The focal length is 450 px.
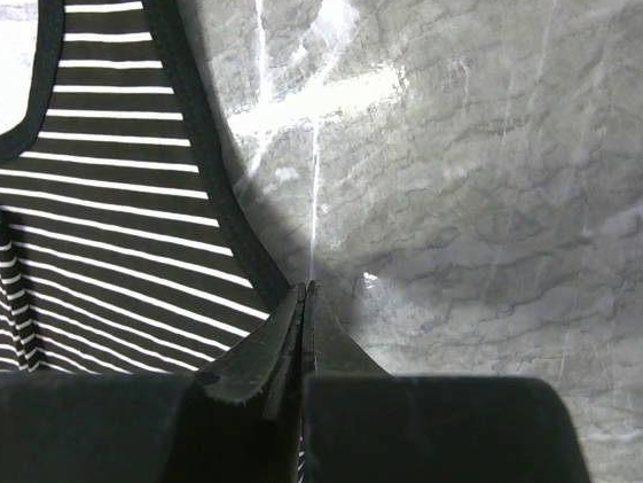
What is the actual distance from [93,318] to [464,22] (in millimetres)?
214

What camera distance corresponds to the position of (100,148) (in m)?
0.187

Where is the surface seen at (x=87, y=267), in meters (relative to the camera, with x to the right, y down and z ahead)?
(-0.113, 0.013, 0.217)

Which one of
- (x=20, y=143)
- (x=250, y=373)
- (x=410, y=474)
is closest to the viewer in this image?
(x=410, y=474)

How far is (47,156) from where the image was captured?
201 millimetres

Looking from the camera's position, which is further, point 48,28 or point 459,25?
point 48,28

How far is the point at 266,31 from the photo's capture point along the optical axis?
14.8 centimetres

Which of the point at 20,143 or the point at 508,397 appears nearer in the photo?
the point at 508,397

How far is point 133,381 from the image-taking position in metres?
0.034

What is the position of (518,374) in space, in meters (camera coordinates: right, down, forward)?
(0.067, 0.045, 0.153)

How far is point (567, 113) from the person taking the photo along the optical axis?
0.123 meters

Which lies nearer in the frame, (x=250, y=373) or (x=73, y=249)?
(x=250, y=373)

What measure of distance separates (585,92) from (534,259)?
50mm

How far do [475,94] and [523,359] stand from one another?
8.8 cm

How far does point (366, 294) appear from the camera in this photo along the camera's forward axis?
0.166 meters

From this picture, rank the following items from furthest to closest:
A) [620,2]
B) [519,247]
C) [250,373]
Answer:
[519,247]
[620,2]
[250,373]

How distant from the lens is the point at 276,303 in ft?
0.577

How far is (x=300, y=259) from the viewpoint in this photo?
0.172 m

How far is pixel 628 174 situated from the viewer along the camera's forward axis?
0.122 metres

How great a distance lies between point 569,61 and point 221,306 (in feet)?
0.490

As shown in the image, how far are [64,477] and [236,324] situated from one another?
0.529ft

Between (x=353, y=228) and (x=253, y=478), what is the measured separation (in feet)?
0.350

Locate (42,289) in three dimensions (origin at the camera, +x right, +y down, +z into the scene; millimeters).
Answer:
(-149, 26, 239)
